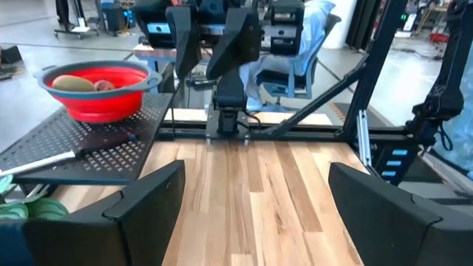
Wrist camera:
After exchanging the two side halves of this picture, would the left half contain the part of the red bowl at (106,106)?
No.

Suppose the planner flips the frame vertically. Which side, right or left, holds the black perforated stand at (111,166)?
Left.

